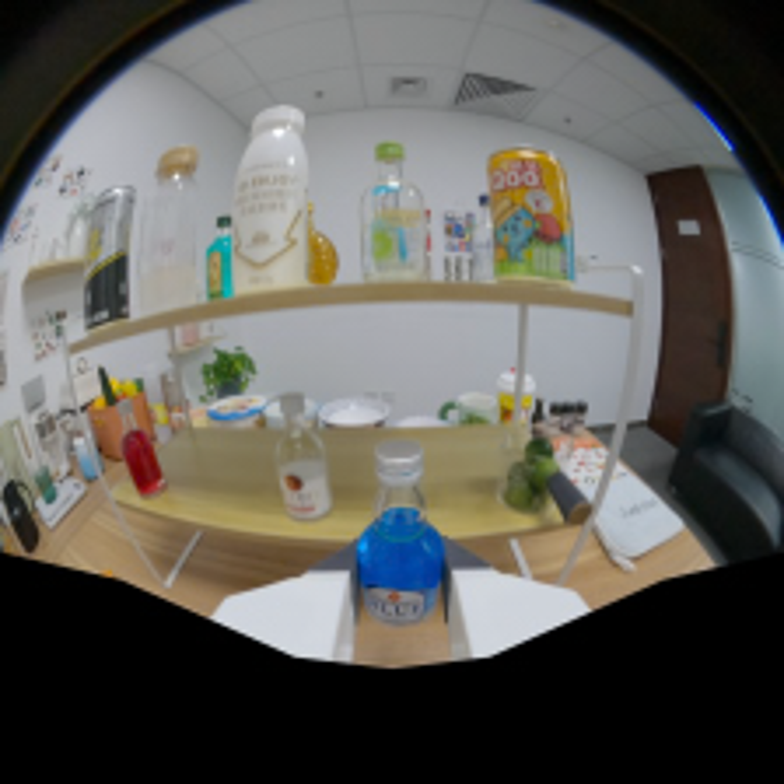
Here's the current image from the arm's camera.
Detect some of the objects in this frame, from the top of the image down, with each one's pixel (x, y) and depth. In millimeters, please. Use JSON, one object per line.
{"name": "white milk bottle", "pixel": [271, 194], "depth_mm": 144}
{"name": "yellow can", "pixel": [530, 197], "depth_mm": 136}
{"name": "clear glass bottle", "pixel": [393, 239], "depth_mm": 152}
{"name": "clear glass bottle", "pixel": [218, 257], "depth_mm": 254}
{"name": "clear glass bottle", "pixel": [323, 264], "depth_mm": 270}
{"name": "clear bottle with tan cap", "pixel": [169, 274], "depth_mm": 159}
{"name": "green potted plant", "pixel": [232, 369], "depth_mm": 1316}
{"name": "clear glass bottle", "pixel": [302, 463], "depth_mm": 202}
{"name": "jar of green fruit", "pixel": [526, 467], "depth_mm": 208}

